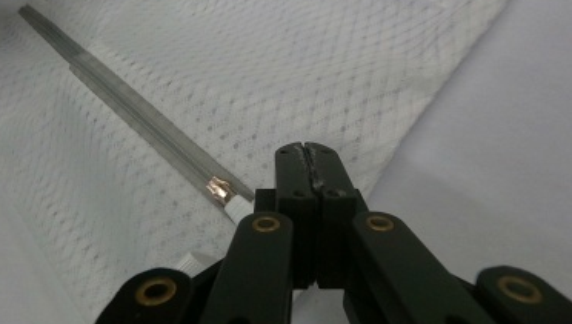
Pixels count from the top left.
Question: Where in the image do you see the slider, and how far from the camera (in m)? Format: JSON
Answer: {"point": [217, 189], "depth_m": 0.143}

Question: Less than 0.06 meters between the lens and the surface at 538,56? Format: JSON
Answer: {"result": false}

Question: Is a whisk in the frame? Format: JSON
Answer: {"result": false}

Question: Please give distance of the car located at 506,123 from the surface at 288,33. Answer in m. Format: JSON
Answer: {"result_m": null}

